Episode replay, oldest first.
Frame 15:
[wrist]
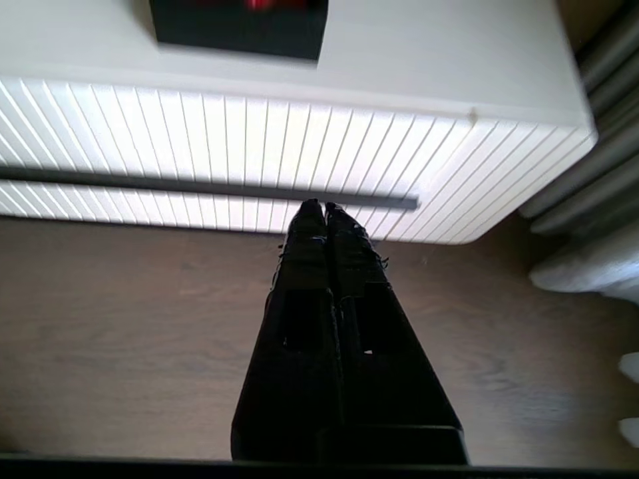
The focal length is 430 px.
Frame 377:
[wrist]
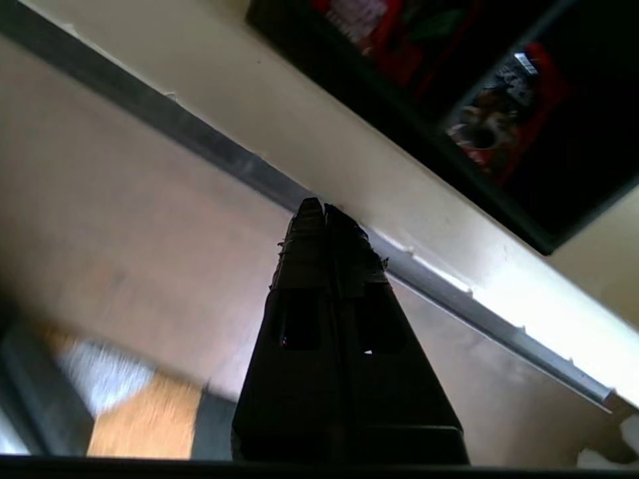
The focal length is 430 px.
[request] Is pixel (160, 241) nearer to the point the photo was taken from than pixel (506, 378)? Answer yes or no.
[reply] Yes
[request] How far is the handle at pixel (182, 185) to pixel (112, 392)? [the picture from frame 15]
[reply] 39.2 centimeters
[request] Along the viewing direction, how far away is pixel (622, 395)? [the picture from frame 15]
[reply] 83.3 centimeters
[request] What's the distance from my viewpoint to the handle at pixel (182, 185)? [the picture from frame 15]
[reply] 52.2 centimeters
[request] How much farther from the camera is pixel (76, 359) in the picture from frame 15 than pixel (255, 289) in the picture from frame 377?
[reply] 14.3 centimeters
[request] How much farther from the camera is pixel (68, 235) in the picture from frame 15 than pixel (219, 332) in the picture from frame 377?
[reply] 22.0 centimeters
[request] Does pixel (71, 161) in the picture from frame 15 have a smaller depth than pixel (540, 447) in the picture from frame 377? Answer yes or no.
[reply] Yes
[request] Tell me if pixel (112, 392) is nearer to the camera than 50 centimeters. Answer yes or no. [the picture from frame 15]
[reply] No
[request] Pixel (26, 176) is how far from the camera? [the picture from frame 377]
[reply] 43.6 centimeters
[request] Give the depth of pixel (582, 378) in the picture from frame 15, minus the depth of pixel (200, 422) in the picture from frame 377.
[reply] 28.1 centimeters
